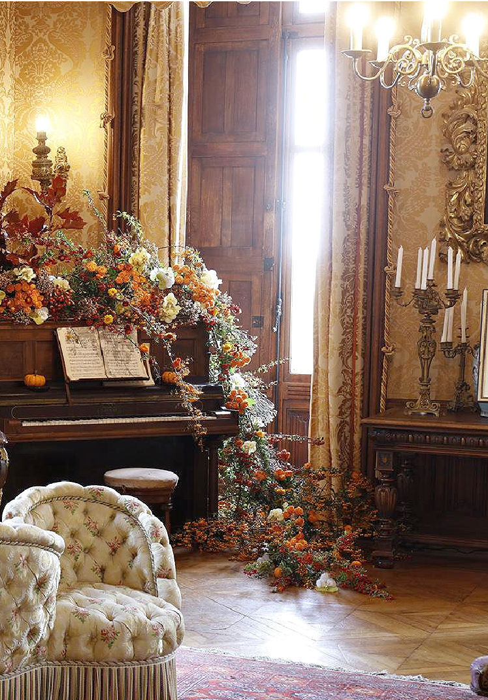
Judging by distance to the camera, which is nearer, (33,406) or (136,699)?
(136,699)

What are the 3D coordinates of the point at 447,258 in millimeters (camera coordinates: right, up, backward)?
(1165, 526, -5320)

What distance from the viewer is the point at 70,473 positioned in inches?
200

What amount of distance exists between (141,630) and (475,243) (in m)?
3.31

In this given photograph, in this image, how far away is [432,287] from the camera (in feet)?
17.2

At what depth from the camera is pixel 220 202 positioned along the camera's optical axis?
686 centimetres

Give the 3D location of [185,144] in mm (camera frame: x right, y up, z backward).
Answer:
(-393, 1389, -6270)

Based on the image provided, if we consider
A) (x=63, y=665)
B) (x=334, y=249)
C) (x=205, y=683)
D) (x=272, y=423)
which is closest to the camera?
(x=63, y=665)

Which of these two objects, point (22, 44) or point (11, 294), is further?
point (22, 44)

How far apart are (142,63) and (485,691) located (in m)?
4.81

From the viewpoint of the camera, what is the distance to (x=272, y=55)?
6.74 meters

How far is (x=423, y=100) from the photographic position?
5371 millimetres

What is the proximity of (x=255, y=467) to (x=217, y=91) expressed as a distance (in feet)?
9.85

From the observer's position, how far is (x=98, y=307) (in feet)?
16.7

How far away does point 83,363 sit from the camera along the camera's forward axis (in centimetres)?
491

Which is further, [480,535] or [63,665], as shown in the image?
[480,535]

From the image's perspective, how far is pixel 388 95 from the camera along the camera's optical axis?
5410 mm

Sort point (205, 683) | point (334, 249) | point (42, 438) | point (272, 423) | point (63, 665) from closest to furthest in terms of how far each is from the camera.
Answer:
1. point (63, 665)
2. point (205, 683)
3. point (42, 438)
4. point (334, 249)
5. point (272, 423)

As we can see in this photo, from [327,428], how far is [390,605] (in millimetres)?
1544

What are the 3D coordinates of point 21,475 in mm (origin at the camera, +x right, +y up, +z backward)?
(-1183, -670, -4942)

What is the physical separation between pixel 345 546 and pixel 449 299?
142cm

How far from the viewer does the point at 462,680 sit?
11.0 ft

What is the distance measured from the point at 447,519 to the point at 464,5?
9.59ft
